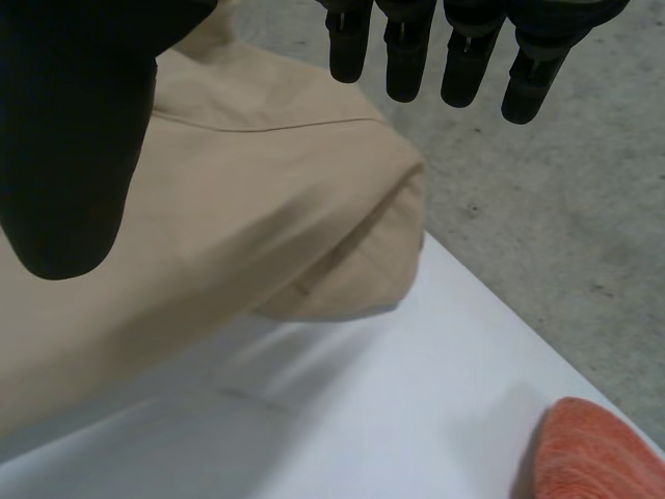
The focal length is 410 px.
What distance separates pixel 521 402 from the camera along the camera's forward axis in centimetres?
39.6

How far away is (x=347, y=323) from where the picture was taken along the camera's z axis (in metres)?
0.331

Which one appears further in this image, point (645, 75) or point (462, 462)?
point (645, 75)

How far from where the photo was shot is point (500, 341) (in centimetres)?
49.0

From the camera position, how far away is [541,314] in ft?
2.020

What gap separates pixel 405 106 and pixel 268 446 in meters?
0.580

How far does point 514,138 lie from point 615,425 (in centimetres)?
39.5

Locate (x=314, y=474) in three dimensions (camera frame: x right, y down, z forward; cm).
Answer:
(-0.8, 12.3, 21.9)

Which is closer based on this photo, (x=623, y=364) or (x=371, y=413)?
(x=371, y=413)

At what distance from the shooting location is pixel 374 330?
0.344 m

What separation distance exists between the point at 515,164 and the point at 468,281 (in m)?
0.185

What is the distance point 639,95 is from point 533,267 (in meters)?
0.260

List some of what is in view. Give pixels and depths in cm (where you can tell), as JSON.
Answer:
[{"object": "orange towel", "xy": [603, 457], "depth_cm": 29.8}, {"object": "tan garment", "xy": [240, 208]}]

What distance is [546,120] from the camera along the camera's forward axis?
1.879ft

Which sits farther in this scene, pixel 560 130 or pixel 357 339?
pixel 560 130

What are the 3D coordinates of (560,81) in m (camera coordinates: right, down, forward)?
(0.318, -0.226, 0.557)

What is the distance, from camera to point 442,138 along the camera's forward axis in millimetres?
645

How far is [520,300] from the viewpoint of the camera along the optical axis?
0.627m
